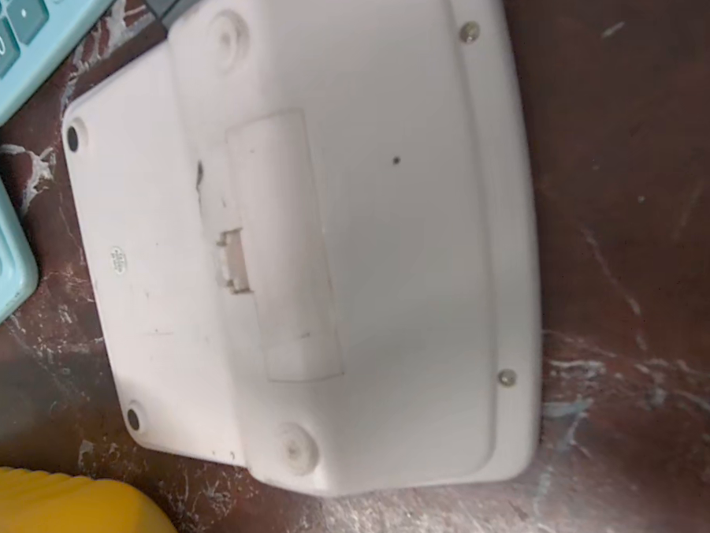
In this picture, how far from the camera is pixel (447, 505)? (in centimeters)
14.6 centimeters.
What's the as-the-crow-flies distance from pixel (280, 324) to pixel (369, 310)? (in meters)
Just about 0.021 meters.
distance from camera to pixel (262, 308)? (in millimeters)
Estimated at 125 millimeters.
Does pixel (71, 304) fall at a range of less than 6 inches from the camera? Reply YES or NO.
NO
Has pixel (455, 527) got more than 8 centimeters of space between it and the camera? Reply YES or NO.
YES
